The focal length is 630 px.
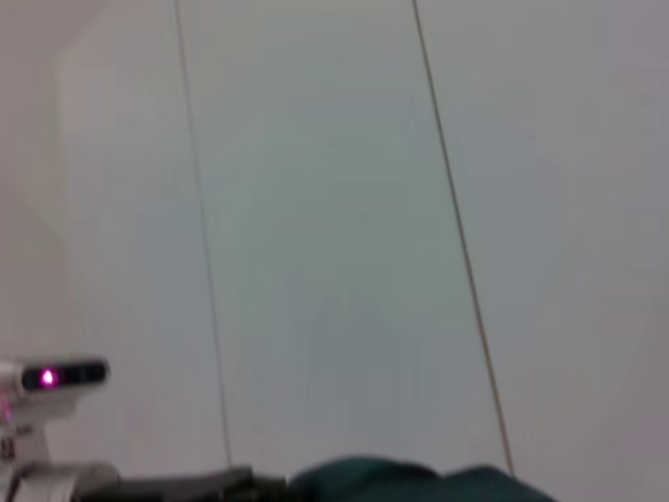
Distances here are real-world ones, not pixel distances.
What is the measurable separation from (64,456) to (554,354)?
76.6 cm

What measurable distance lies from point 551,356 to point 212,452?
437 mm

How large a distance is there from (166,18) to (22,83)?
411mm

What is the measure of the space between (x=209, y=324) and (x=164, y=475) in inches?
8.19

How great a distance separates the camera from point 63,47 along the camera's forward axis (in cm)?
106.5

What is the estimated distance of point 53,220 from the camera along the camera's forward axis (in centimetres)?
103.3

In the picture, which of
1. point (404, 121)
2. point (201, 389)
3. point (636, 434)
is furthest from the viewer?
point (201, 389)

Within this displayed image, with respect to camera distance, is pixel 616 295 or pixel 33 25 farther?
pixel 33 25

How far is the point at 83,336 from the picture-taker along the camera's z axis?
0.955 m

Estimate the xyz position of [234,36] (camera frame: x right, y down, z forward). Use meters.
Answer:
(-0.134, -0.272, 0.800)

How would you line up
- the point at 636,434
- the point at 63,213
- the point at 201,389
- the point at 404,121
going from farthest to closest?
the point at 63,213 > the point at 201,389 > the point at 404,121 > the point at 636,434

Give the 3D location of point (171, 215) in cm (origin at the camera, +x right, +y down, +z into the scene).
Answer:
(-22.7, -4.9, 84.8)

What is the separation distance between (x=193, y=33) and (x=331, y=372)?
49.4 centimetres

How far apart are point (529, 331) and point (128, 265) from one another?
23.11 inches

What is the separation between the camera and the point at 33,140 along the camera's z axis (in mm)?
1095

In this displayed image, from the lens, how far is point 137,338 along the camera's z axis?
87.6 centimetres

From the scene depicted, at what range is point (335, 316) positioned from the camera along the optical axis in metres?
0.668

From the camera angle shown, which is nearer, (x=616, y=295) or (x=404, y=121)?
(x=616, y=295)

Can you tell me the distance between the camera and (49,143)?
106.1 cm

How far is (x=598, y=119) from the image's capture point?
1.722 feet

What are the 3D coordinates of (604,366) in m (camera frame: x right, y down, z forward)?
(0.209, 0.090, 0.507)

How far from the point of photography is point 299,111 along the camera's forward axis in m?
0.719

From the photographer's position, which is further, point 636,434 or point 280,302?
point 280,302
